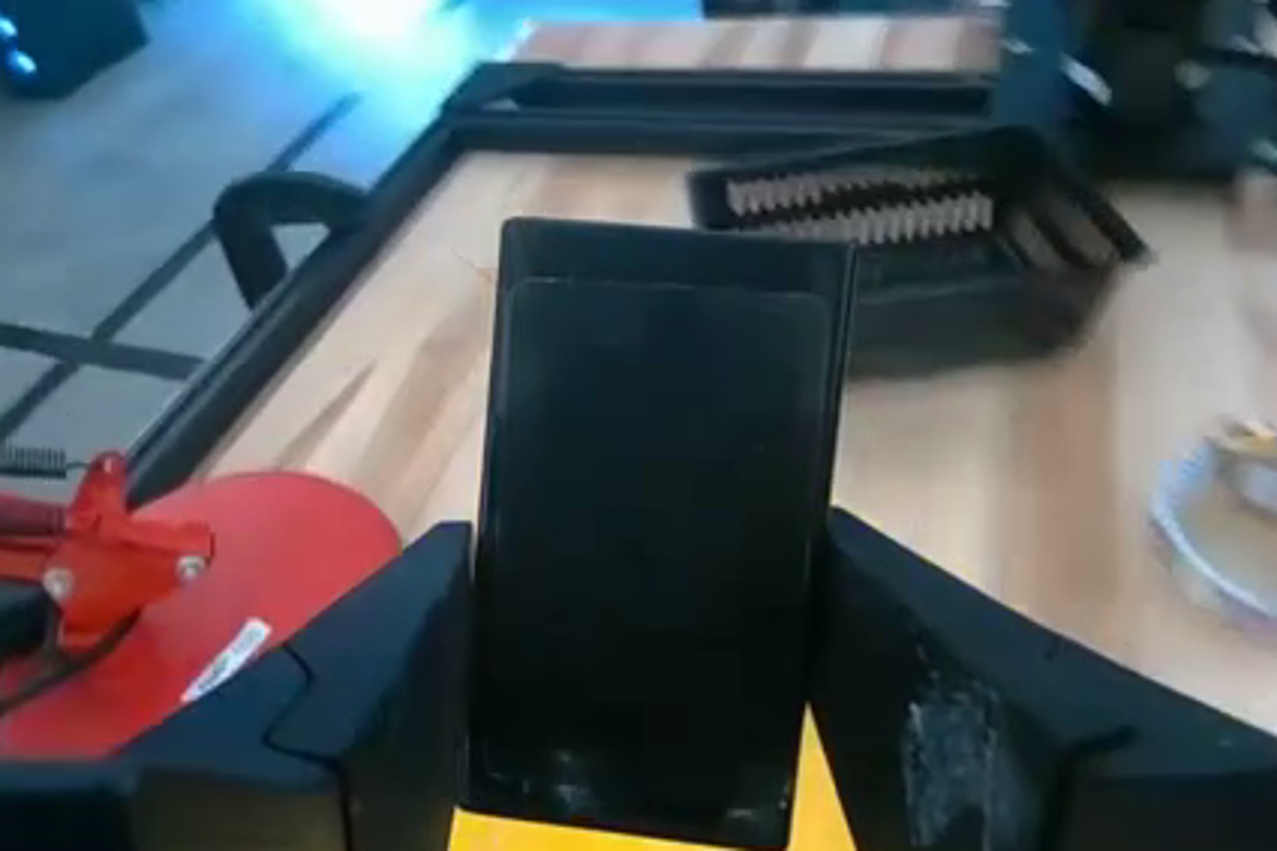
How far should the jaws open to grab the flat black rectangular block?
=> Close to 3.2 centimeters.
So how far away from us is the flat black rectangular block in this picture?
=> Roughly 9.3 centimeters.
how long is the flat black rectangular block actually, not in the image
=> It's about 5.9 centimeters long.
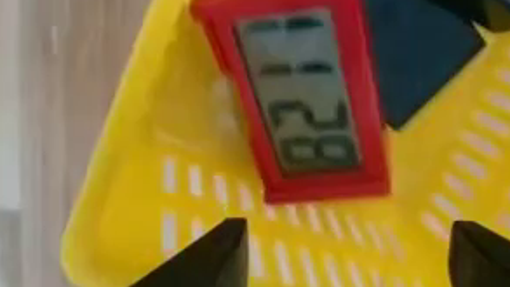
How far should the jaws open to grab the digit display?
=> Close to 2.1 centimeters.
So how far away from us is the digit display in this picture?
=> Roughly 13.1 centimeters.
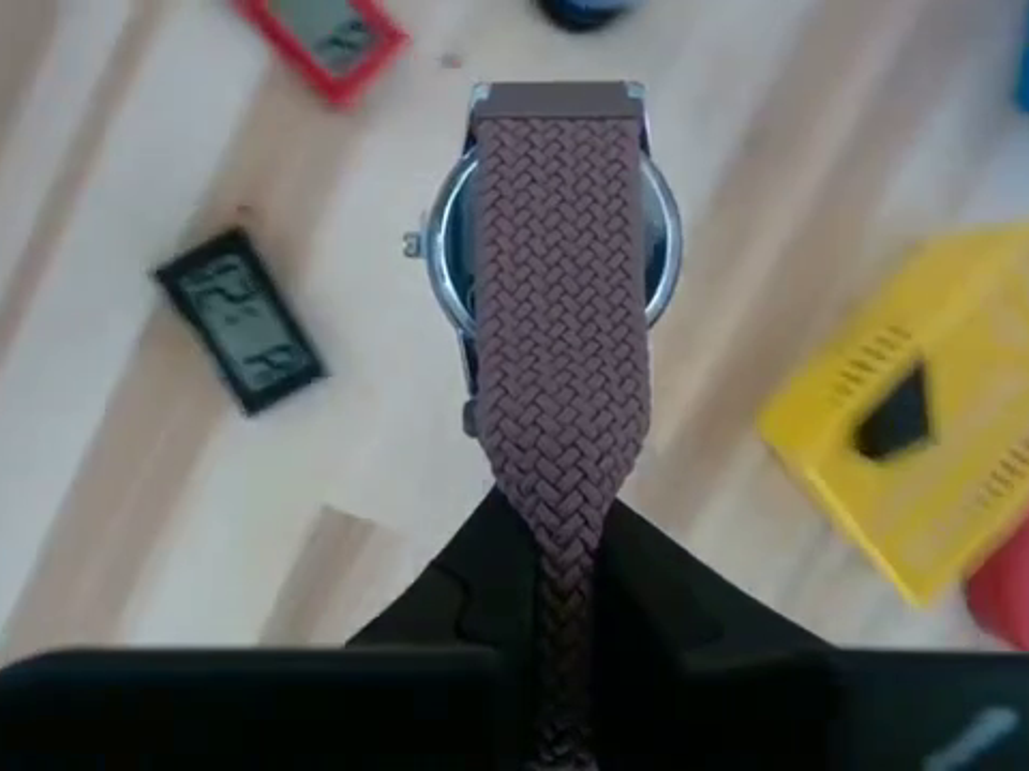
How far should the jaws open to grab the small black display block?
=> Close to 3.0 centimeters.
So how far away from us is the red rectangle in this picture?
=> Roughly 23.4 centimeters.
